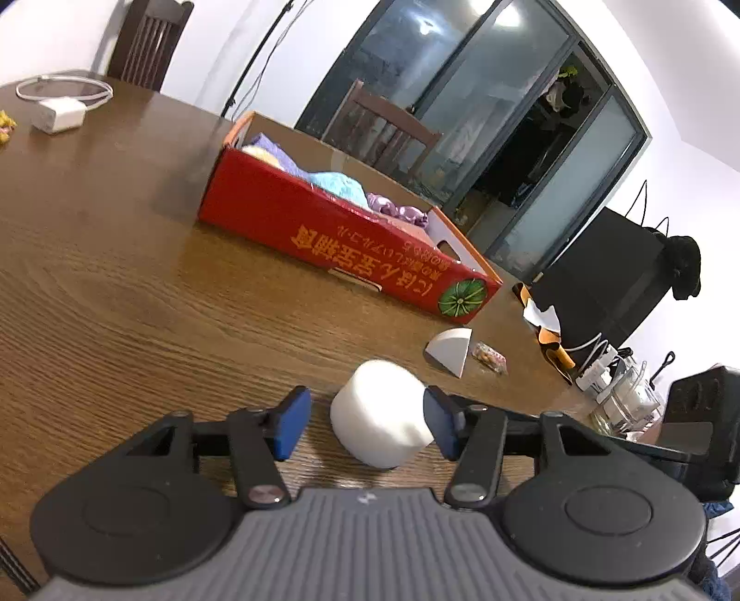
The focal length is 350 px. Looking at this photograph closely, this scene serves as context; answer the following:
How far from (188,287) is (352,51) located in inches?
77.07

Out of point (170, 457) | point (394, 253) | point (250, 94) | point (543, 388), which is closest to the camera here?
point (170, 457)

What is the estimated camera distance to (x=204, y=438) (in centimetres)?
8.6

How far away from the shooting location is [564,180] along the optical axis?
2.252 metres

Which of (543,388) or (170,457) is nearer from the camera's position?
(170,457)

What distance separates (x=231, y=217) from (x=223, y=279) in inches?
2.64

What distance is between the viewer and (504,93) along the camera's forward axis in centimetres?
184.6

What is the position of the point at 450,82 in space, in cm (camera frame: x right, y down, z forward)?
(51.0, -141.2, 178.1)

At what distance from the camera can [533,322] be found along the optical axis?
645 millimetres

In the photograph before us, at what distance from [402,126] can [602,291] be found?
94.6cm

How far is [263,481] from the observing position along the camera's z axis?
0.061 metres

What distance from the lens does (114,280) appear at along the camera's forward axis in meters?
0.166

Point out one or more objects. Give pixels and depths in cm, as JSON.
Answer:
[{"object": "white foam wedge", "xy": [451, 352], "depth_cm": 30.5}, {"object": "white foam cylinder", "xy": [382, 426], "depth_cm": 16.4}, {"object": "red cardboard box", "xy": [342, 245], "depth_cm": 30.4}, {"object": "wrapped candy", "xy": [490, 358], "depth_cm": 36.5}]

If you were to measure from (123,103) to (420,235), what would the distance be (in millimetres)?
514

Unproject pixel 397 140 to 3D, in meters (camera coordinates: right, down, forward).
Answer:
(0.123, -0.732, 1.370)

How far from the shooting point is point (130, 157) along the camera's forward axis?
0.269 metres

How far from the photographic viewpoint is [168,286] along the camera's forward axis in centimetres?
19.1

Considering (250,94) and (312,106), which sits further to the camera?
(312,106)
